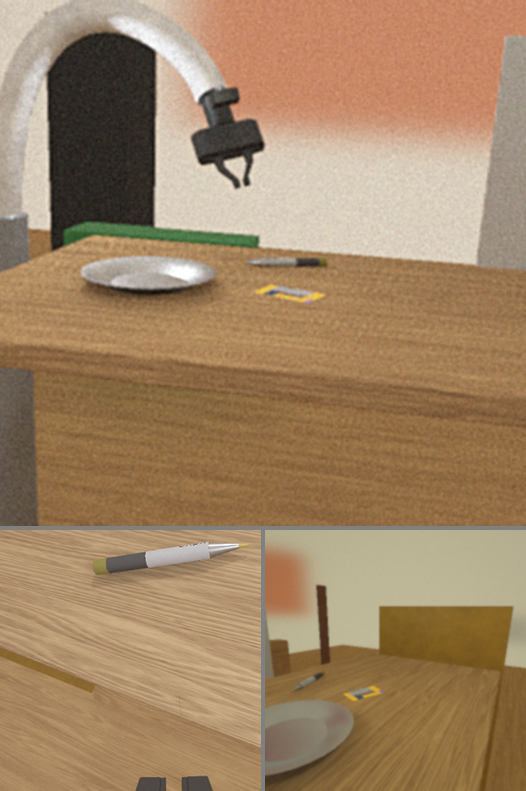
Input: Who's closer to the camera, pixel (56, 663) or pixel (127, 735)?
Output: pixel (56, 663)
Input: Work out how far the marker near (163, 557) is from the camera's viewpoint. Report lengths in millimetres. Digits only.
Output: 296
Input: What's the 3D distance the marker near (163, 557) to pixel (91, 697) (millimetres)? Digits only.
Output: 1028
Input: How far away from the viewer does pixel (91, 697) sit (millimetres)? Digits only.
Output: 1279
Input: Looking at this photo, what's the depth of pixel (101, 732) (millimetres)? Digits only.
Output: 1219
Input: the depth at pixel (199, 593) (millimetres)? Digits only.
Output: 286
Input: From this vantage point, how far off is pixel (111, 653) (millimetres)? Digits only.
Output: 302
